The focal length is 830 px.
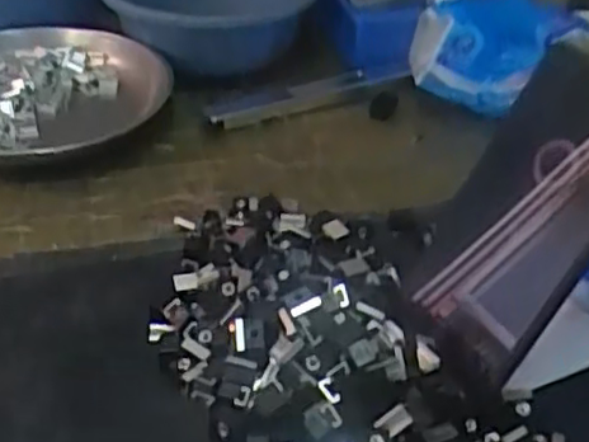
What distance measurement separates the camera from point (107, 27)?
762mm

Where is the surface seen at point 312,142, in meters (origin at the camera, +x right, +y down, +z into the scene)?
(0.014, -0.062, 0.674)

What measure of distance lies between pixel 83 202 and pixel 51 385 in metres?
0.182

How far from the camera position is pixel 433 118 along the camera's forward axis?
701mm

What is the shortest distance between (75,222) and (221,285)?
14.6 cm

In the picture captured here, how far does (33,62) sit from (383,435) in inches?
20.47

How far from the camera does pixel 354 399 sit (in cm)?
40.1

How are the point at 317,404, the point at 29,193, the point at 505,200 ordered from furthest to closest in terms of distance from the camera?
the point at 29,193, the point at 505,200, the point at 317,404

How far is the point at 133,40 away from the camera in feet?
2.440

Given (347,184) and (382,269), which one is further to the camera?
(347,184)

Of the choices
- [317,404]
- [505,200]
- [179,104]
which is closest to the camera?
[317,404]

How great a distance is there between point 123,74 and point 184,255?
0.293 meters

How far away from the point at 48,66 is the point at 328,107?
0.837ft

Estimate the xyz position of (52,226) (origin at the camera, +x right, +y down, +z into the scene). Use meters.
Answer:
(-0.163, 0.004, 0.550)

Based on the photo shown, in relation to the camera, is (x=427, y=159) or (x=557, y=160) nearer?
(x=557, y=160)

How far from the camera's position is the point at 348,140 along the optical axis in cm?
68.6

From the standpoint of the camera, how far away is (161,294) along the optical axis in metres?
0.478

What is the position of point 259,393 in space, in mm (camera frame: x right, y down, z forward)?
(-17, 84, 403)

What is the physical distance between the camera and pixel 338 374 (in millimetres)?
400

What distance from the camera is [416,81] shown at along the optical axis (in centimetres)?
68.7

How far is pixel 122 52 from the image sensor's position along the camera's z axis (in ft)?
2.420

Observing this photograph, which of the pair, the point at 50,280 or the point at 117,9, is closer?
the point at 50,280

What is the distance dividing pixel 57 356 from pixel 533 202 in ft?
0.850
